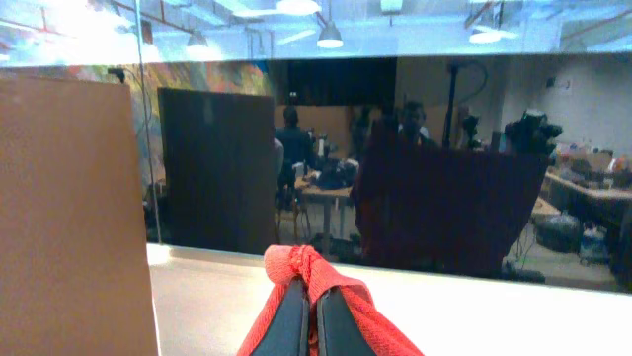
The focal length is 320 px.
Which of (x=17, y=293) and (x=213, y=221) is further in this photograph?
(x=213, y=221)

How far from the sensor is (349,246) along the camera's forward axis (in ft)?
2.381

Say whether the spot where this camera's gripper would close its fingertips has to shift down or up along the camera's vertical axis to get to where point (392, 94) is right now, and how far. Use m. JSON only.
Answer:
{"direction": "up", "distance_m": 0.204}

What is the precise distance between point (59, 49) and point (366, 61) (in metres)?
0.743

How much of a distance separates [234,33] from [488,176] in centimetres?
60.5

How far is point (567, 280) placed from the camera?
645 mm

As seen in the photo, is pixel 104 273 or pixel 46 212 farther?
pixel 104 273

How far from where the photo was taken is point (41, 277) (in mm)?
505

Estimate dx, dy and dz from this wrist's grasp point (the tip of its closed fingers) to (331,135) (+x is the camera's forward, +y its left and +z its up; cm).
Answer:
(59.1, -3.1, 12.5)

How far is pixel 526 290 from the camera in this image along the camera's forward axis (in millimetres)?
621

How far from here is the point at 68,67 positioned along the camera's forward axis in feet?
2.549

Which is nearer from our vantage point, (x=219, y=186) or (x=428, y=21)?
(x=428, y=21)

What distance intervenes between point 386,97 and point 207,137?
410 mm

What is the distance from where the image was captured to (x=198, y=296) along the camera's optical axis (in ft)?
2.467

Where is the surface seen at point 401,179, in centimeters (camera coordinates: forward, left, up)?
(67.5, -17.7, -0.1)

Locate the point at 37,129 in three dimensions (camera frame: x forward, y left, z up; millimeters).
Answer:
(481, 425, 76)

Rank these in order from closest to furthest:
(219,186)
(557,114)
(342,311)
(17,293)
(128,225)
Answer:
(342,311) → (17,293) → (557,114) → (128,225) → (219,186)

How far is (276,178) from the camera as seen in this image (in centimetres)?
72.8

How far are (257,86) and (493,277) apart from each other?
2.127 feet

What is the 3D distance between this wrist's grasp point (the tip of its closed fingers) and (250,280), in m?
0.671

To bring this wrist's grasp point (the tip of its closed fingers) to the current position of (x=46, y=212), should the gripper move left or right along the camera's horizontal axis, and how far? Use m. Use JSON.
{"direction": "left", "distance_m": 0.430}

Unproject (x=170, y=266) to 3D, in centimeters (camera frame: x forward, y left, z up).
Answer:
(76.1, 35.0, -20.9)

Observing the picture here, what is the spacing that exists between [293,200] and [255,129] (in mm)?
181

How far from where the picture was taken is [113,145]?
613mm

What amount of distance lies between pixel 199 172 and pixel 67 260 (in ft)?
1.006

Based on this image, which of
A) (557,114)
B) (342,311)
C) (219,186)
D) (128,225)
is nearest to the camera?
(342,311)

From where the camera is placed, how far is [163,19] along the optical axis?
2.322 ft
